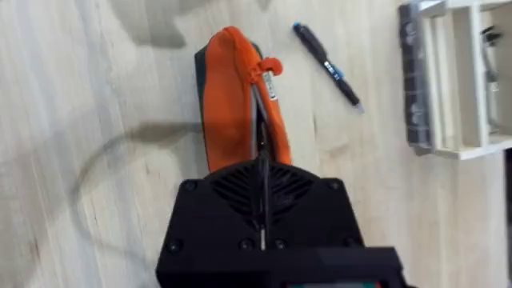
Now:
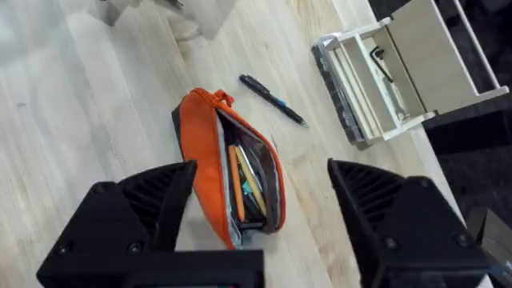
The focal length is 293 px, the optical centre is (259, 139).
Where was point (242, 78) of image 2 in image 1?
[296, 27]
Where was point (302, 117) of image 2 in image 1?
[359, 98]
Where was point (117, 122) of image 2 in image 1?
[123, 49]
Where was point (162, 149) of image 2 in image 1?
[174, 96]
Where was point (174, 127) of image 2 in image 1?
[195, 73]
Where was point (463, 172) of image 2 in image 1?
hidden
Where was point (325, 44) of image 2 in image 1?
[422, 6]
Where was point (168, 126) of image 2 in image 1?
[187, 70]
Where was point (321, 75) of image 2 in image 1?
[400, 48]
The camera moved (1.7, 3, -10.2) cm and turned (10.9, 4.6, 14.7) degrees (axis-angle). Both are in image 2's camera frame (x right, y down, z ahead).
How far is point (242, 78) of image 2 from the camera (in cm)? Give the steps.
Same point in image 1: (296, 27)
Lens distortion: small
Corrected for the turn = (296, 27) rotated by (-10.9, -4.6, -14.7) degrees = (250, 85)
Parallax in x = 250 - 242 = 8 px, too small to triangulate
Estimated depth ≈ 47.4 cm
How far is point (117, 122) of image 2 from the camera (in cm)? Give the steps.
Same point in image 1: (123, 49)
Lens distortion: small
Corrected for the turn = (123, 49) rotated by (-10.9, -4.6, -14.7) degrees = (86, 145)
Parallax in x = 86 - 117 = -31 px
Pixels from centre = 86 - 259 = -173 px
Depth = (focal length * move right - pixels from centre * move ahead) / parallax = (293 * 1.7 - (-173) * (-10.2)) / (-31) = (498.1 - 1764.6) / (-31) = -1266.5 / (-31) = 40.9 cm
